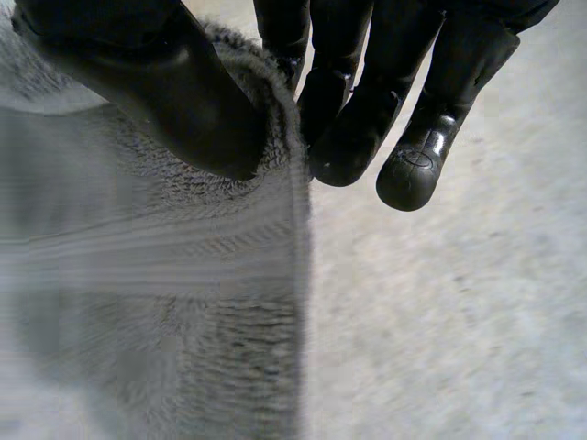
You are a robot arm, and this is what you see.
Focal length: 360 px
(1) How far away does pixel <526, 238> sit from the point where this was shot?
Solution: Somewhere near 0.701 m.
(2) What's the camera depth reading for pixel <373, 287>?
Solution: Pixel <373, 287> sits about 0.680 m away.
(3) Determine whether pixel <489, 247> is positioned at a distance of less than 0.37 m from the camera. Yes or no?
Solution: no
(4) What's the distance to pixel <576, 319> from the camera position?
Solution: 0.682 m, roughly.
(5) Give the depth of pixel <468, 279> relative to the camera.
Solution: Approximately 0.686 m.
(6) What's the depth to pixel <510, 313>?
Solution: Its depth is about 0.680 m.
